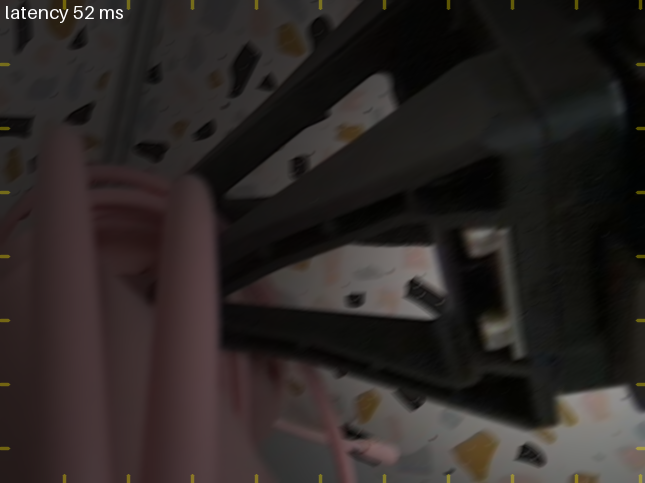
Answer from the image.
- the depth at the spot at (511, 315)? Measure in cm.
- 12.2 centimeters
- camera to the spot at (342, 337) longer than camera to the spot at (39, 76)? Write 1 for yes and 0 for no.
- 0
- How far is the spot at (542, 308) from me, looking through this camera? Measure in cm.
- 11.9 centimeters
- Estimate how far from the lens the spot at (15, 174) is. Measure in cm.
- 68.9 centimeters
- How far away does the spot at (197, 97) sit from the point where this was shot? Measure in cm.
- 80.0 centimeters
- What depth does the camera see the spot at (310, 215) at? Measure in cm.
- 11.8 centimeters
